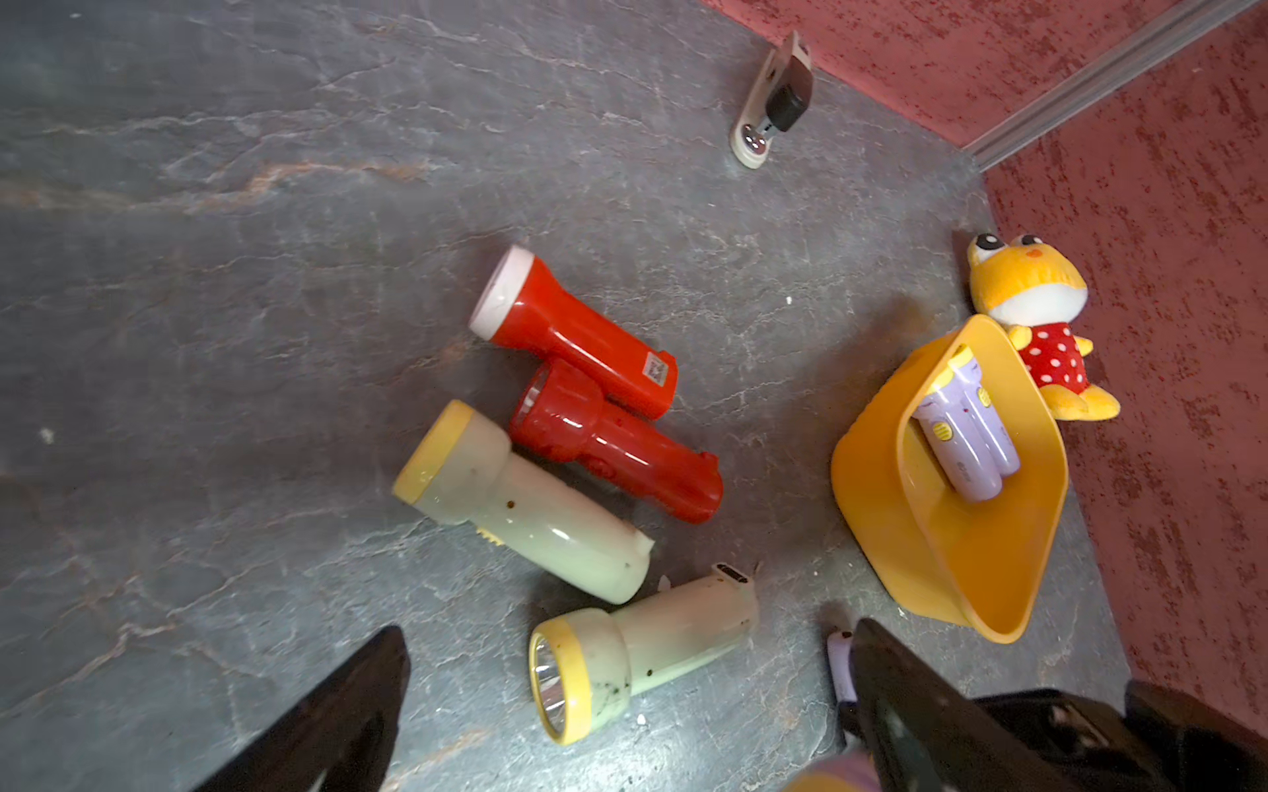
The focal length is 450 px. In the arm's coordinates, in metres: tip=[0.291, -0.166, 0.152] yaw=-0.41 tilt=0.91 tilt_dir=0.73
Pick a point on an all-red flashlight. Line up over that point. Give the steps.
All-red flashlight: at (618, 446)
Going straight down, the gripper lands at: (489, 594)
Gap right in the picture ≈ 0.050 m
Gap up in the picture ≈ 0.065 m
Picture right, in the arm's axes = (cos(yaw), sin(yaw)) = (cos(-0.41), sin(-0.41)) = (0.917, -0.399)
Picture up, in the arm's axes = (-sin(yaw), cos(yaw)) = (0.399, 0.917)
Move = gap right × picture right + gap up × picture up = 0.050 × (0.917, -0.399) + 0.065 × (0.399, 0.917) = (0.072, 0.040) m
Goal = tip + move = (0.291, -0.166) + (0.072, 0.040) = (0.363, -0.126) m
Length of the move = √(0.072² + 0.040²) = 0.082 m
Lined up before the move (within 0.02 m)? 0.082 ≥ 0.02, so no
